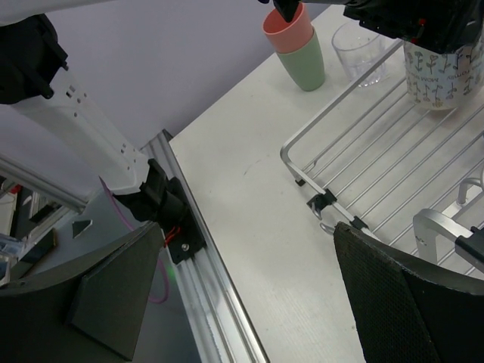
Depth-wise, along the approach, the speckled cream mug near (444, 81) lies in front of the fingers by 23.6 cm.
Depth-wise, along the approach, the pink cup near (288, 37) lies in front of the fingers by 42.0 cm.
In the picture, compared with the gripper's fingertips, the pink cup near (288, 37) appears higher.
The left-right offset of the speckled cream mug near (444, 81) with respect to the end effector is 23.3 cm right.
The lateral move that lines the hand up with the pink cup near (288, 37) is 6.8 cm right.
